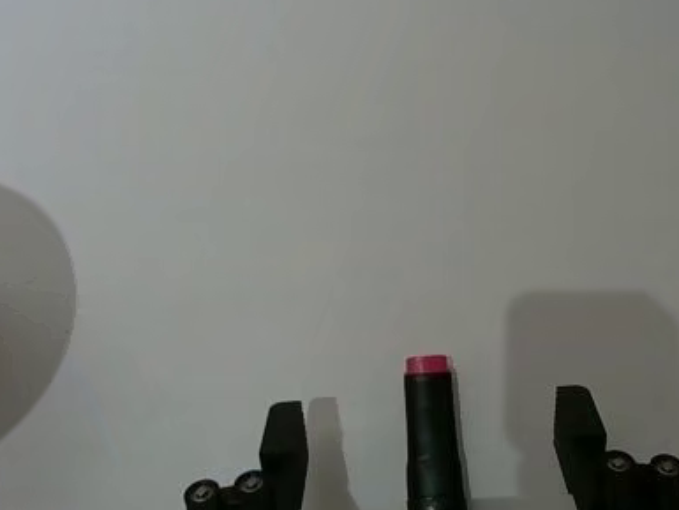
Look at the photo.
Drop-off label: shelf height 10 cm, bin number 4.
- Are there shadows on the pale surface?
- Yes, there are shadows on the surface.
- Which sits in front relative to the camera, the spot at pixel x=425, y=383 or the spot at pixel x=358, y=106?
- The spot at pixel x=425, y=383
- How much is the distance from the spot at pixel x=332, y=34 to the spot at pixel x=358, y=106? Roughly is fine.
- Approximately 0.03 metres
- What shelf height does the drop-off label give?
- 10 cm
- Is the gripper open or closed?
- The gripper is open.
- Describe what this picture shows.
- A dark cylindrical object with a pinkish-red end lies on a plain pale surface between two black gripper fingers, with a grey rounded shape at the left edge.
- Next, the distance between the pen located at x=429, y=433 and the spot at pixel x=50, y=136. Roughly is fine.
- Approximately 0.17 metres
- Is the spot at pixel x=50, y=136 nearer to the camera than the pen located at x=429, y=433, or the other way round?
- The pen located at x=429, y=433
